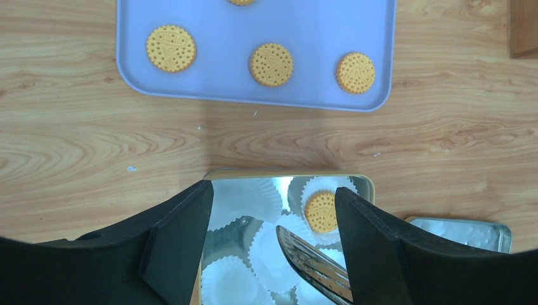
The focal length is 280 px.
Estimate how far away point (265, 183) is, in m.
0.30
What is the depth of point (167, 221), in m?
0.09
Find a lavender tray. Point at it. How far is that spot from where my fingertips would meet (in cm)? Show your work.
Where the fingertips would meet: pixel (272, 189), depth ≈ 14.9 cm
Lavender tray: pixel (316, 25), depth ≈ 32.1 cm
Forward = object depth - fingertip depth = 32.1 - 14.9 = 17.2 cm
Right of the fingertips ≈ 5.1 cm
Down from the fingertips ≈ -17.1 cm
Straight-line distance = √(forward² + right² + down²) = √(17.2² + 5.1² + (-17.1)²) = 24.8 cm
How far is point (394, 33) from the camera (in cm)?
33.2
